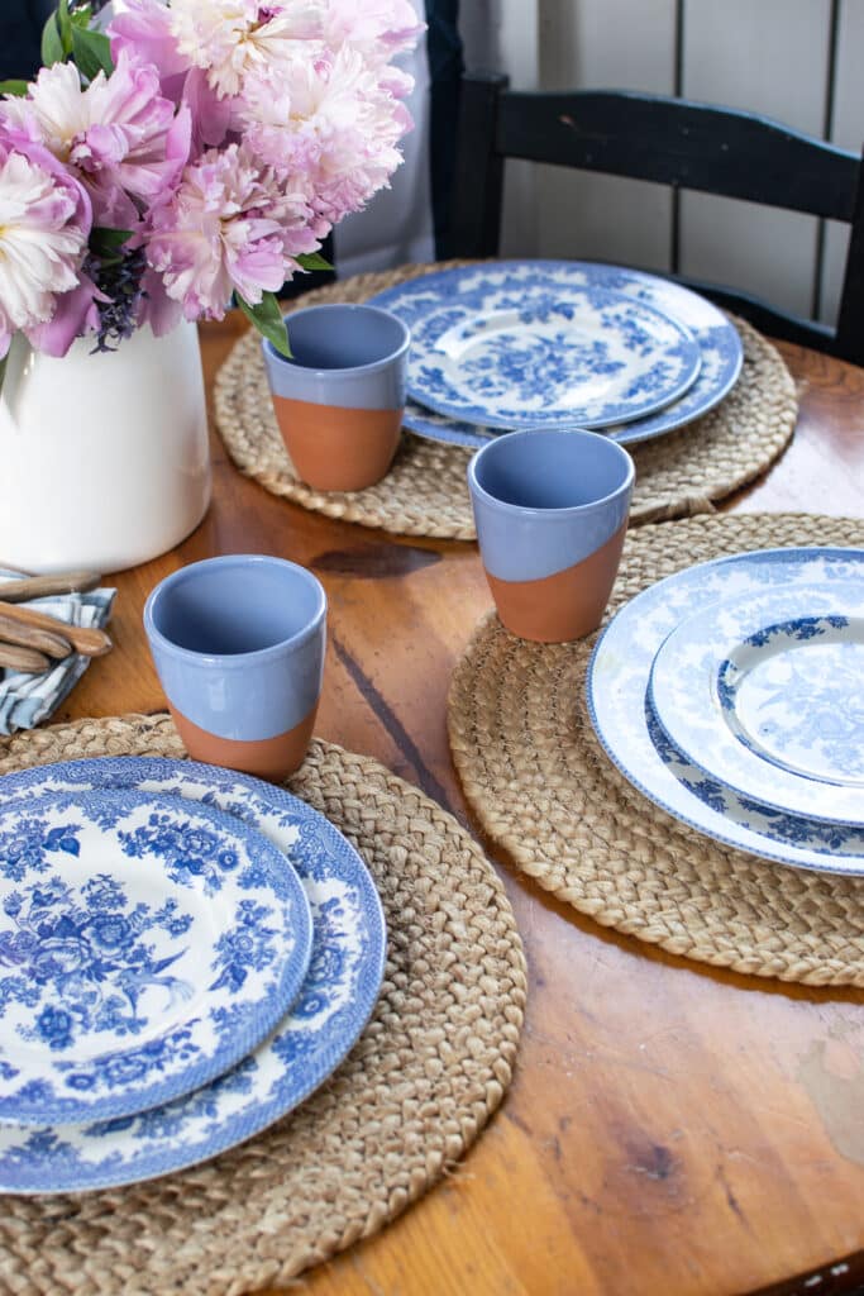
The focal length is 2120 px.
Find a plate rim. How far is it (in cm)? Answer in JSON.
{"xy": [597, 268], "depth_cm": 144.0}
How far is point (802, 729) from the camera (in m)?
1.068
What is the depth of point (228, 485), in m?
1.294
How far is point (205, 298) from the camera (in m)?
1.069
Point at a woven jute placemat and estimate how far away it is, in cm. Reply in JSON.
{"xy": [443, 466], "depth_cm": 129.1}
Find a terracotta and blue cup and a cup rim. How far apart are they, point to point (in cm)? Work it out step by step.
Terracotta and blue cup: pixel (239, 660), depth ≈ 100.7 cm
Cup rim: pixel (240, 656), depth ≈ 100.5 cm
Difference across the image ≈ 0.2 cm
Depth difference = 100.7 − 100.5 = 0.2 cm
Total distance = √(difference across the image² + depth difference²) = √(0.2² + 0.2²) = 0.3 cm
